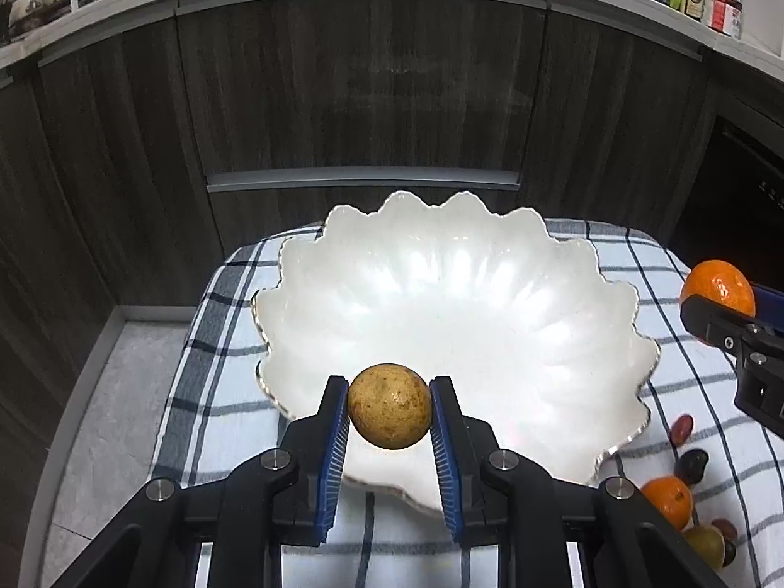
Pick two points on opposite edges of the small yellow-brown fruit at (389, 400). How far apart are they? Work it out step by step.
Physical size ≈ 2.6 cm
Edge pixels: (389, 363), (389, 449)
Size in the image = 449 − 363 = 86 px
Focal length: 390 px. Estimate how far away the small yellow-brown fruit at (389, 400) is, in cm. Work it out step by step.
Depth = focal length × physical size ÷ size in the image = 390 × 2.6 ÷ 86 = 11.8 cm
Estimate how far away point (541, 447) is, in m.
0.230
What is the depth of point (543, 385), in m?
0.273
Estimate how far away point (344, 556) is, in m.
0.186
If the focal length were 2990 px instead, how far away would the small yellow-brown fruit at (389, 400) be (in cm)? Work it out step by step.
Depth = focal length × physical size ÷ size in the image = 2990 × 2.6 ÷ 86 = 90.4 cm
